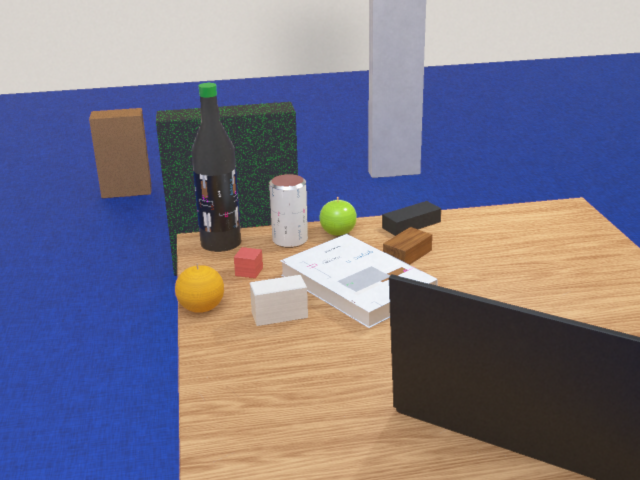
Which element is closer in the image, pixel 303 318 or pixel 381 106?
pixel 303 318

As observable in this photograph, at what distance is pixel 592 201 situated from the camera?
3.810 metres

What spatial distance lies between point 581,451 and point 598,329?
17.7 cm

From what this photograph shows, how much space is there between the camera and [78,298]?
3116 mm

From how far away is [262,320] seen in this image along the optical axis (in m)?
1.256

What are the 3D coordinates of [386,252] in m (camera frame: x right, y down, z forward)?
(0.117, 0.022, 1.430)

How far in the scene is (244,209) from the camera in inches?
124.97

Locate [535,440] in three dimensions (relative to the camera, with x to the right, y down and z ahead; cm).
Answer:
(25.6, 23.8, 96.4)

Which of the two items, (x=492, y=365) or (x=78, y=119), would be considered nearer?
(x=492, y=365)

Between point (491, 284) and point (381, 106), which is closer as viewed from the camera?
point (491, 284)

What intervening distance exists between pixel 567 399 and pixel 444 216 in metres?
0.728

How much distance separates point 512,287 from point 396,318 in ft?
1.421

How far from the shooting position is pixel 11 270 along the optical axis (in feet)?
10.927

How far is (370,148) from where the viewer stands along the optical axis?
409.1 centimetres

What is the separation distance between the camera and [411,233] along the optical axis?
57.50 inches

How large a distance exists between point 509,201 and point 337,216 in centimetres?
249.4

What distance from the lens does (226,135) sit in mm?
1421
